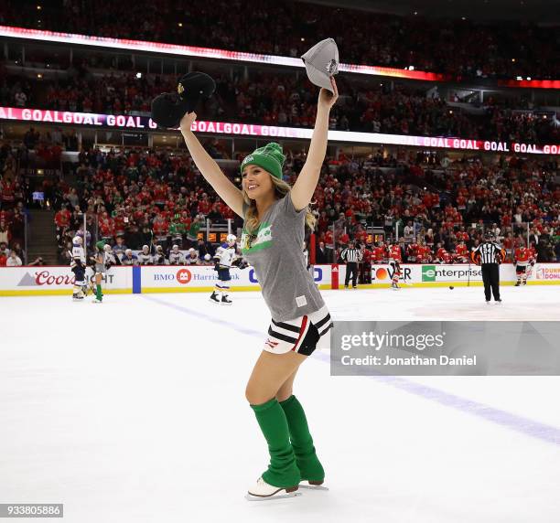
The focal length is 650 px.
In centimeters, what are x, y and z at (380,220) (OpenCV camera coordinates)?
(348, -142, 2264)

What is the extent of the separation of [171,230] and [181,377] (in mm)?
13028

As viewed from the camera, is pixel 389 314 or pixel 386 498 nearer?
pixel 386 498

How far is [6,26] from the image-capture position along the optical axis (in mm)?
27969

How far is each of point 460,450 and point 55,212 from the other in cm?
1920

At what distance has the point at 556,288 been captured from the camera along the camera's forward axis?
19.8 m

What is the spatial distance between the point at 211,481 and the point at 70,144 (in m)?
24.3

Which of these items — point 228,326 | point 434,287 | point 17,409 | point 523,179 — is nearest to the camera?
point 17,409

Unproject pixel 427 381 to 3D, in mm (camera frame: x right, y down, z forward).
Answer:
(1365, 1112, 6020)

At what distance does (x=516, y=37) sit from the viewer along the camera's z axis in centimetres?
4019

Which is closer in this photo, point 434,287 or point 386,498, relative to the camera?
point 386,498

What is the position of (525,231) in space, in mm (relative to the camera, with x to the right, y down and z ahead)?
(8167, -989, 21656)

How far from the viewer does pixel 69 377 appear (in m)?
6.32

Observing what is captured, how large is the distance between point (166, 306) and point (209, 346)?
5810 mm

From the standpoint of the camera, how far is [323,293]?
18.5 meters

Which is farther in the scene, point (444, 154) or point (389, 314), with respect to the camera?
point (444, 154)

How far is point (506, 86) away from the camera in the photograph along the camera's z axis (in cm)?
3847

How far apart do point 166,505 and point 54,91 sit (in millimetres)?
26696

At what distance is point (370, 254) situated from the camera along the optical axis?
20.8 metres

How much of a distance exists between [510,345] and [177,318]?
5.90m

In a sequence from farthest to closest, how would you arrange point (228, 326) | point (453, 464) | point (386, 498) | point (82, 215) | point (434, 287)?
point (434, 287), point (82, 215), point (228, 326), point (453, 464), point (386, 498)

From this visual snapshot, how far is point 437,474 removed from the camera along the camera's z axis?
3426 millimetres

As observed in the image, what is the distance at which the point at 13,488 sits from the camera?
10.4ft
